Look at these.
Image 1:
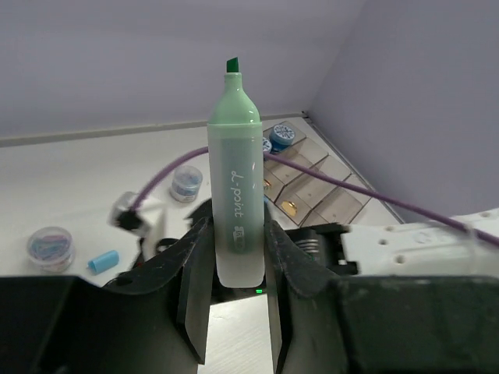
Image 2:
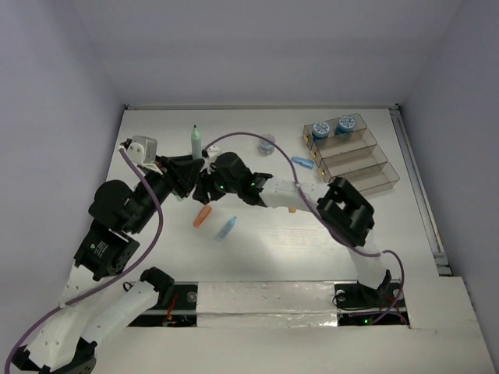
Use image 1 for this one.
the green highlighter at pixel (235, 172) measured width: 0.023 m
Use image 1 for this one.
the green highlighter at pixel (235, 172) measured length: 0.105 m
